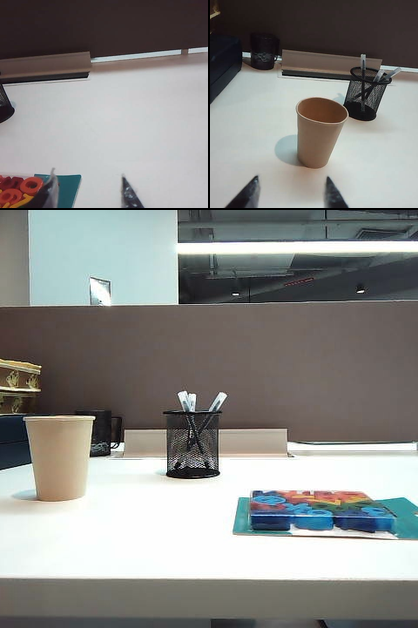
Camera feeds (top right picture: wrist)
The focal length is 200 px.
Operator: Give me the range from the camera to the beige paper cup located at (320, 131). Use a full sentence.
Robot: From the look of it, the beige paper cup located at (320, 131) is 26.4cm from the camera.
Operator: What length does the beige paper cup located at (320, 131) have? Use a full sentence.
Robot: Tip to tip, the beige paper cup located at (320, 131) measures about 11.0cm.
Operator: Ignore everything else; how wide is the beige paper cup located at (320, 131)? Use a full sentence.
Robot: The real width of the beige paper cup located at (320, 131) is roughly 6.1cm.
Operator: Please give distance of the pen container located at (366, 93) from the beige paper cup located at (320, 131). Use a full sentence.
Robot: The actual distance between the pen container located at (366, 93) and the beige paper cup located at (320, 131) is close to 20.0cm.
